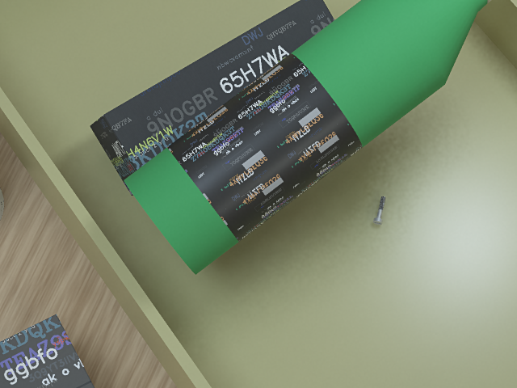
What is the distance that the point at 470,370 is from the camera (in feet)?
3.722

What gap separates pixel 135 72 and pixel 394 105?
0.271m

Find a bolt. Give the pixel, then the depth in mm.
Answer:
[380, 212], 1186 mm

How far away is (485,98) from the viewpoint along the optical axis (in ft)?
4.064

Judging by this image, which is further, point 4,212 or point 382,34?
point 4,212

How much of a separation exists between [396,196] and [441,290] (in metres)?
0.088

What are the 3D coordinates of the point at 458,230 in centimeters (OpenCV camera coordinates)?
(16.1, 3.0, 118.6)

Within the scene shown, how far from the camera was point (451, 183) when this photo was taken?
3.949 ft

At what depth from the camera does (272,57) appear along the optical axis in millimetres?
1158

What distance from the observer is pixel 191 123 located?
44.80 inches

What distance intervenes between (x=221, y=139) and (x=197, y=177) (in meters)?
0.033

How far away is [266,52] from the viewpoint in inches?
45.55

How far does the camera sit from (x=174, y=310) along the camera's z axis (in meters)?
1.154

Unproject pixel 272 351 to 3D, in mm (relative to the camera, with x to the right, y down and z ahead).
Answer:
(11, 121, 1140)

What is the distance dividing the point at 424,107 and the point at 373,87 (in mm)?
186

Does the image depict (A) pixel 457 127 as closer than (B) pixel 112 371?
No

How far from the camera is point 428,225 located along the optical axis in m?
1.187

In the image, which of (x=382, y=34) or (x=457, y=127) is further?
(x=457, y=127)
